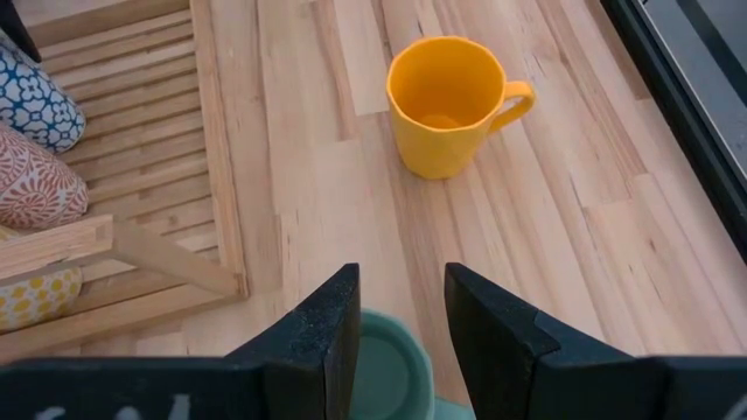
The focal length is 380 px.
Input: With scissors working down from the picture's top, which of the handle at column 519, row 89 or the green mug at column 392, row 385 do they reach first?
Output: the handle
Input: If the arm is centered on the green mug at column 392, row 385 and needs to be centered on the handle at column 519, row 89, does it move right or left in the camera view?
Output: right
Input: To bring the handle at column 519, row 89 into the middle of the view after focusing on the green mug at column 392, row 385, should I tell the operator to pan left or right?
Output: right
Input: Gripper yanks the yellow-rimmed mug at column 449, row 89 sideways, camera view: which way does it go, right or left?
Output: left
